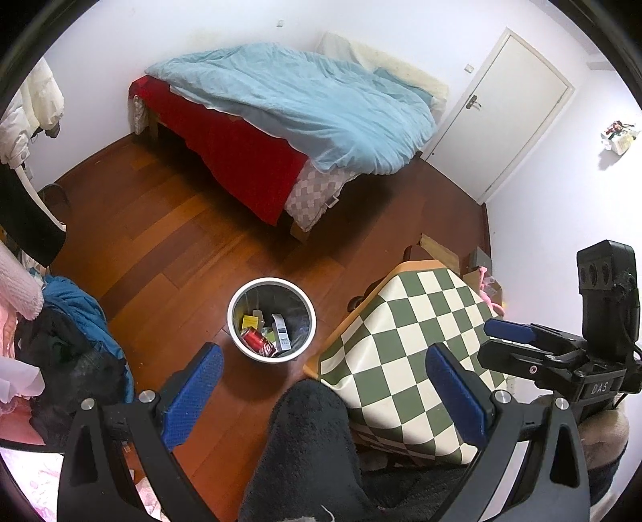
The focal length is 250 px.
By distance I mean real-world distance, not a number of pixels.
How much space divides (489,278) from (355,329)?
48.16 inches

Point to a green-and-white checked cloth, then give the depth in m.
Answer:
(401, 361), 0.528 m

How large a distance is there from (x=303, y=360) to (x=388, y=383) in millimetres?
460

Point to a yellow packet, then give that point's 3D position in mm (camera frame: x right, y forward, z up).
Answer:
(251,321), at (-235, 764, -162)

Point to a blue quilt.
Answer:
[304,104]

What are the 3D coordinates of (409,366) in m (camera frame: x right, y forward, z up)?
(0.201, 0.528, -0.223)

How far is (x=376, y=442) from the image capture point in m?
0.547

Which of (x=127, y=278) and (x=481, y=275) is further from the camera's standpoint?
(x=481, y=275)

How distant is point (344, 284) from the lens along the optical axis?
3.729ft

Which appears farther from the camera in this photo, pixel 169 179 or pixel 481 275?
pixel 481 275

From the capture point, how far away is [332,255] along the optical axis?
1.200m

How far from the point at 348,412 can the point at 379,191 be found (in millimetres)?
1548

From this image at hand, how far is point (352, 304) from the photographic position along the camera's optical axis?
105.8cm

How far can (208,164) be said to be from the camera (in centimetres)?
103.7

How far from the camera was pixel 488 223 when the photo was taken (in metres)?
2.054

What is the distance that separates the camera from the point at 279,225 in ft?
3.894

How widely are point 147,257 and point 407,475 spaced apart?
123.5 cm

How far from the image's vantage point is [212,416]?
664mm

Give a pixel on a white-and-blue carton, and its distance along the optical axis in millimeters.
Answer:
[281,333], 773 millimeters

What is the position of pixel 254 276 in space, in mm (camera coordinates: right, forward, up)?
(-288, 1000, -21)

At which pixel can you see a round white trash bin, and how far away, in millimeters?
(241, 341), 603 millimeters

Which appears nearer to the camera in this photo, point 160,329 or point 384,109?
point 160,329
